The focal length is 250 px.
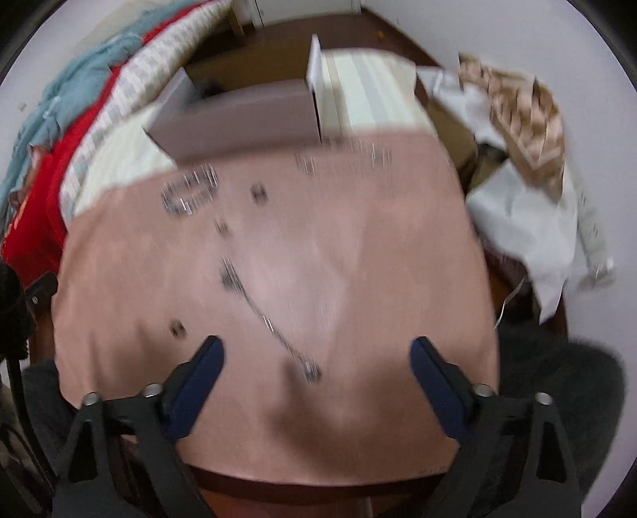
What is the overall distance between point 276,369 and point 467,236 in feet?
0.635

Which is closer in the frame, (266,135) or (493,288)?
(266,135)

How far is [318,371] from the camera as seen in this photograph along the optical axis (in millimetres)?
171

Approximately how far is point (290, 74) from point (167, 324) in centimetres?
31.6

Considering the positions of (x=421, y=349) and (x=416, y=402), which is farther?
(x=416, y=402)

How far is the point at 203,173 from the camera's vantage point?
0.234 metres

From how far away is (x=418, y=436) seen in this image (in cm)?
14.6

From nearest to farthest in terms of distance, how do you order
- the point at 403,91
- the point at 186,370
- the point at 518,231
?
the point at 186,370
the point at 403,91
the point at 518,231

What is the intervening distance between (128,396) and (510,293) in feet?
2.802

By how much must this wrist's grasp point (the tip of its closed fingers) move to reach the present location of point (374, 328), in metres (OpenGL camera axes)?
(0.041, -0.006, -0.045)

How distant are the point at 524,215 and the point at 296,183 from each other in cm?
58.5

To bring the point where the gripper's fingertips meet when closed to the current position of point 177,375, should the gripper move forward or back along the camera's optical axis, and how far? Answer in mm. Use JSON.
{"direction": "back", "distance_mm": 56}

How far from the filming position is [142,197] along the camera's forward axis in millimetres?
241

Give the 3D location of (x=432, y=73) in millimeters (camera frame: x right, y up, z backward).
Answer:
(395, 674, -567)

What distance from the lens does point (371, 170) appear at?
0.685ft

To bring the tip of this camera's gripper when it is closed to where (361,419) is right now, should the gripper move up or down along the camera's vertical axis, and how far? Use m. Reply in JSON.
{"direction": "down", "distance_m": 0.074}

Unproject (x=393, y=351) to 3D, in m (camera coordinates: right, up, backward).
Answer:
(0.057, -0.059, -0.168)

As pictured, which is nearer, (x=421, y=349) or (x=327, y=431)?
(x=421, y=349)

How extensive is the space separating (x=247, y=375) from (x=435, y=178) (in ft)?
0.780

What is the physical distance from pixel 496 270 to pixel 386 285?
61.4 centimetres

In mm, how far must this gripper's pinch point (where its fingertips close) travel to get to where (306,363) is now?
56

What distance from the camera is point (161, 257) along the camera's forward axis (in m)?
0.214

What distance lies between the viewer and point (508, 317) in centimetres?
53.6

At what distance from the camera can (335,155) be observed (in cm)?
21.8

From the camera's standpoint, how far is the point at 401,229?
19.1cm

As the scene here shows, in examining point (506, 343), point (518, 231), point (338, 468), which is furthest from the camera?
point (506, 343)

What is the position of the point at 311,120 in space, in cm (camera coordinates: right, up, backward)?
(-0.4, 13.6, -19.2)
